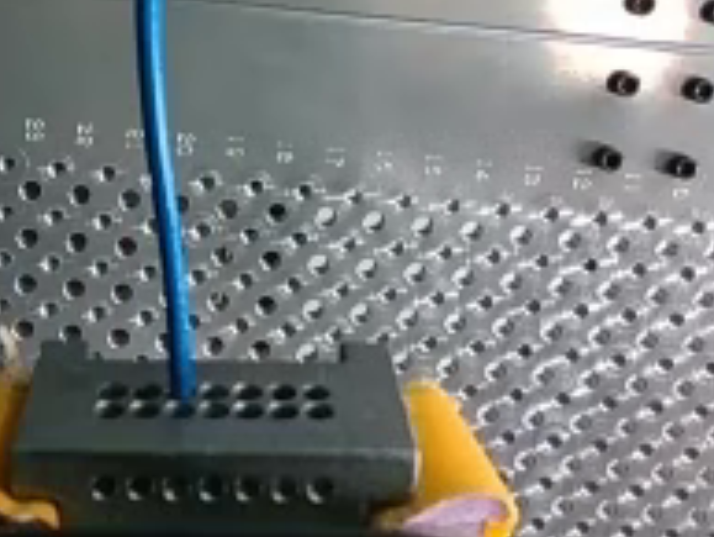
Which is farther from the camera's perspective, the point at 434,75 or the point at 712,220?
the point at 712,220

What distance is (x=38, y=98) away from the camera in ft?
1.382

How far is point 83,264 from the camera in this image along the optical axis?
44.5 cm

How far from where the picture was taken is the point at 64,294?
0.448 m

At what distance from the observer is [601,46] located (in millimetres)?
447

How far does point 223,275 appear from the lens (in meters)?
0.455

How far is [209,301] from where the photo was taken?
17.99 inches

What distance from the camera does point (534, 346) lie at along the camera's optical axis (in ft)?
1.588

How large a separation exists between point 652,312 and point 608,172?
0.214 feet

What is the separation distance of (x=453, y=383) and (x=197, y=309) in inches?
4.46

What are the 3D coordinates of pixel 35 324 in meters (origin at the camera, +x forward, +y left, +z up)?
(0.450, 0.133, -0.023)

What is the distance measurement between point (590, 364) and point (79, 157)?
0.757 feet

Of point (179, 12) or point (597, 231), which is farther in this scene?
point (597, 231)

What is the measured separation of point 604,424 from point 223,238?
184mm

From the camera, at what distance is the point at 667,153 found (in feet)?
1.523

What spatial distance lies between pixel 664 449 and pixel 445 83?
0.624ft

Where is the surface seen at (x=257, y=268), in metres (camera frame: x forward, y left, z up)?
(0.456, 0.041, 0.000)

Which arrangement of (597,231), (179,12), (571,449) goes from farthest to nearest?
1. (571,449)
2. (597,231)
3. (179,12)

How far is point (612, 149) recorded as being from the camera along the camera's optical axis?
457mm

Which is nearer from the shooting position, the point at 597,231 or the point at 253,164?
the point at 253,164

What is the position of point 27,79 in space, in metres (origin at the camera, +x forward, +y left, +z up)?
(0.419, 0.127, 0.073)

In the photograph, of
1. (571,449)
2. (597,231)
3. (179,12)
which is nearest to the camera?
(179,12)

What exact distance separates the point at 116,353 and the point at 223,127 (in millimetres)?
106
